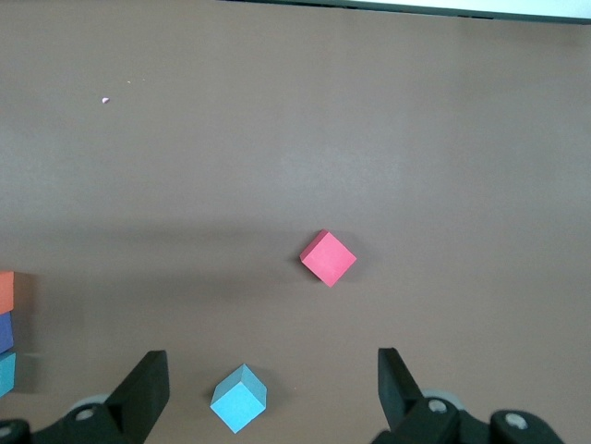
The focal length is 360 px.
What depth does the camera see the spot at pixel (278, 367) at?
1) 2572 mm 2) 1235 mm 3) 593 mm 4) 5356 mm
3

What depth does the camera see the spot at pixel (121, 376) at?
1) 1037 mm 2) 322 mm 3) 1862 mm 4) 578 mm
4

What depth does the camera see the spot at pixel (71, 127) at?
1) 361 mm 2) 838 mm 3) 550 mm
3

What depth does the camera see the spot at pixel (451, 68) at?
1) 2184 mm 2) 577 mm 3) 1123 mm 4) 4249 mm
2

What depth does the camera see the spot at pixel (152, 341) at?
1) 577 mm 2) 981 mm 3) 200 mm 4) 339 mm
1

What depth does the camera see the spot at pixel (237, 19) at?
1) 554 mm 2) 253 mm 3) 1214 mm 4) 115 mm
1

